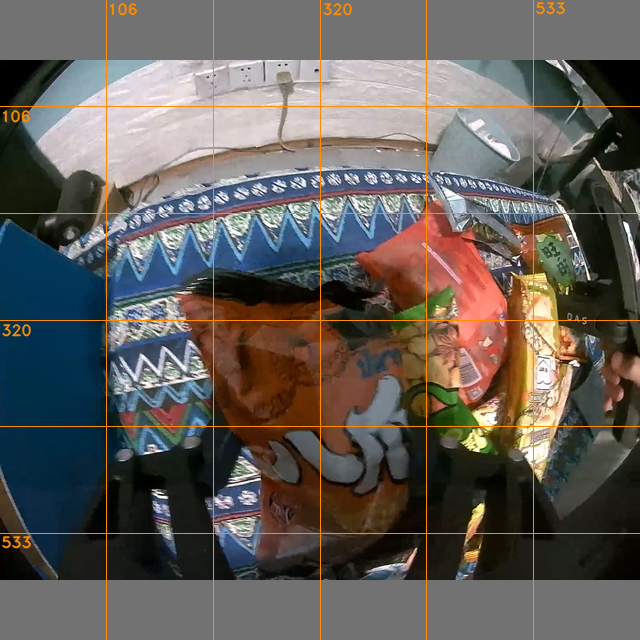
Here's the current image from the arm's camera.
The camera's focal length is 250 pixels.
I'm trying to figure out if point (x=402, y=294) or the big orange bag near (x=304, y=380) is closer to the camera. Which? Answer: big orange bag near (x=304, y=380)
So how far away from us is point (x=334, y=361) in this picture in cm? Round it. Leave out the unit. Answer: 8
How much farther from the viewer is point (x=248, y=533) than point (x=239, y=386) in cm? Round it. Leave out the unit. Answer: 4
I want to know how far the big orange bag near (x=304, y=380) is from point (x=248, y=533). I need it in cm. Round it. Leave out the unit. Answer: 14
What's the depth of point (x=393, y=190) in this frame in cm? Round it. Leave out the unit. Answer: 17
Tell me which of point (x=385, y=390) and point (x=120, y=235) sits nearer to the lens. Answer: point (x=385, y=390)
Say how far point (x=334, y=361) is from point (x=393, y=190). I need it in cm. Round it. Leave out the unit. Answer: 16
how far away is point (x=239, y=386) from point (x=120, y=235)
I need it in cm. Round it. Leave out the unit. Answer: 17
